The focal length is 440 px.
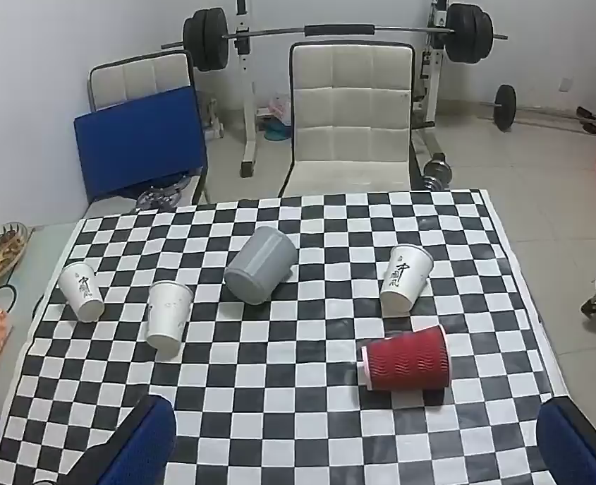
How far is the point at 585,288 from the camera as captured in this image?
1565 millimetres

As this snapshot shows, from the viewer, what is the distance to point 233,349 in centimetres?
65.6

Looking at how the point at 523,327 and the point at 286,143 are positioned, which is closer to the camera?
the point at 523,327

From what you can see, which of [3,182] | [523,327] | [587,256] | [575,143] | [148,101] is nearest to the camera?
[523,327]

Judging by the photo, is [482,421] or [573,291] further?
[573,291]

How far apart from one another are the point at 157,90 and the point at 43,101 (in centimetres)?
44.8

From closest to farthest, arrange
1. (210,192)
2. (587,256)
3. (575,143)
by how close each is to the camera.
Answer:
1. (587,256)
2. (210,192)
3. (575,143)

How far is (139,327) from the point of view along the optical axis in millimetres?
702

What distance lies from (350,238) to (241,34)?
1678 mm

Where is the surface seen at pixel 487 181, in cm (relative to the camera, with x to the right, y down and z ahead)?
(99.3, -34.0, 214.1)

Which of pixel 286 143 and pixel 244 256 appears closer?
pixel 244 256

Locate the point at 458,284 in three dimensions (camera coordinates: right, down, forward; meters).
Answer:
(0.275, 0.072, 0.712)

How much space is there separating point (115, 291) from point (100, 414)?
0.813 feet

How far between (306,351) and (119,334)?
32.5 cm

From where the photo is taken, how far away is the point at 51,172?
1.261 m

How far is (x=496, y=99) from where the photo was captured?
252.4 centimetres

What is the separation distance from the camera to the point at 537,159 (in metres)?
2.288

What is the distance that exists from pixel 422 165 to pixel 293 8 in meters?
1.143

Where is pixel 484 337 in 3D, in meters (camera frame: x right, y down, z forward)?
(0.293, 0.149, 0.629)

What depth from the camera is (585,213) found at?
1915 millimetres

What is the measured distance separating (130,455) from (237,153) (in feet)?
8.083

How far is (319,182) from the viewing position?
58.22 inches

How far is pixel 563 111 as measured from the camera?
2605 mm
